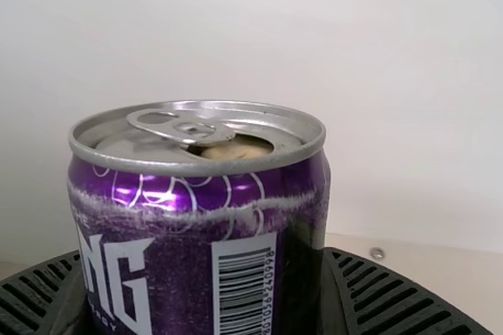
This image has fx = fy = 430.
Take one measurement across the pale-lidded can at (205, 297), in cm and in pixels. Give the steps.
Real size ~ 5.2 cm
Endpoints: (88, 297), (317, 297)
Size in pixels = 317 - 88 = 229 px
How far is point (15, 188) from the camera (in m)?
0.448
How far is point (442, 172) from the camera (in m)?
0.372
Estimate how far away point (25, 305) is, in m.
0.096
